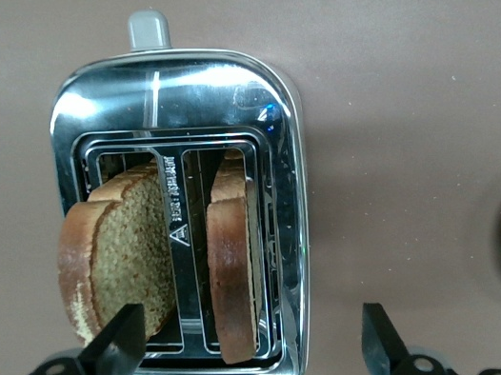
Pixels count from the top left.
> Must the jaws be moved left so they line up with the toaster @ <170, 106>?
yep
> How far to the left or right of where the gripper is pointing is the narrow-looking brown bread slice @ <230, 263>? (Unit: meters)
left: 0.014 meters
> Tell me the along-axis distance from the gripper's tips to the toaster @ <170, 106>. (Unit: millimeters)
50 millimeters
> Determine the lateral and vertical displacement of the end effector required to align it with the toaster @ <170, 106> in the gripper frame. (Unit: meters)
left: 0.050 meters, then up: 0.095 meters
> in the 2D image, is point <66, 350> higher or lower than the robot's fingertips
lower
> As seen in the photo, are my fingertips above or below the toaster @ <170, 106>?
below
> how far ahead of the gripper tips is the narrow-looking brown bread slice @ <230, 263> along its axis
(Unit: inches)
0.9 inches
